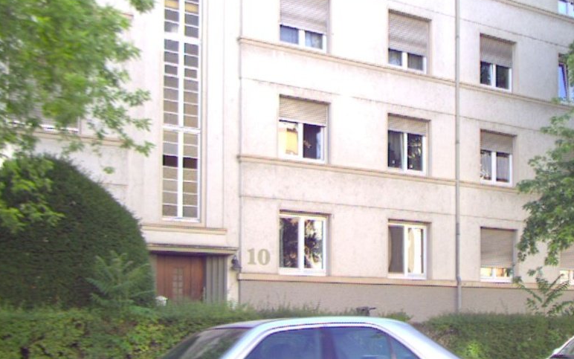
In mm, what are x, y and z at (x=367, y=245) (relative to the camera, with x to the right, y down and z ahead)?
(2334, 1827, 21048)

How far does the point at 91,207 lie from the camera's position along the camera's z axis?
38.4ft

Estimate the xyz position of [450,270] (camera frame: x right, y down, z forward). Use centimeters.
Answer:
(509, 270, 2234)

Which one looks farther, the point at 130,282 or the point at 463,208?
the point at 463,208

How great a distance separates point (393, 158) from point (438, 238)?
108 inches

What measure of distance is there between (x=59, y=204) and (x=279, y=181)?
30.3 ft

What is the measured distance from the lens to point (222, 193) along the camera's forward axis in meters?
19.3

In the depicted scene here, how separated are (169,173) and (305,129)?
15.9 feet

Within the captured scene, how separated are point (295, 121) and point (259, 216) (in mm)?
2912

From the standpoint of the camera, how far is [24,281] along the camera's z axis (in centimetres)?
1079

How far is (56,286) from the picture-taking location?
1090 cm

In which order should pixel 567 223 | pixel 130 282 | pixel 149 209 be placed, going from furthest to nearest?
pixel 149 209 → pixel 567 223 → pixel 130 282

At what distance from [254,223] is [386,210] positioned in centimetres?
447

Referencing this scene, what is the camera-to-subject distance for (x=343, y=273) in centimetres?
2053

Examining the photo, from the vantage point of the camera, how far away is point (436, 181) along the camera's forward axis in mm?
22500

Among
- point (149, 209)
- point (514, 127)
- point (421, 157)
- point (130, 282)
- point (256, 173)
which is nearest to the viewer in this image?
point (130, 282)

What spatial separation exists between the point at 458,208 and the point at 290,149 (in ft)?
19.6

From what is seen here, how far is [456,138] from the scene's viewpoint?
23104mm

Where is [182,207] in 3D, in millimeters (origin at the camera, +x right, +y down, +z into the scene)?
(-3111, 812, 22201)

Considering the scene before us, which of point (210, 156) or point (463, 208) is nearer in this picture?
point (210, 156)

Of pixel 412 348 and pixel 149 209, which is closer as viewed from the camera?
pixel 412 348

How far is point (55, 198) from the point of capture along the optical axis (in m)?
11.5

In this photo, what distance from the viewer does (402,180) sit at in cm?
2195
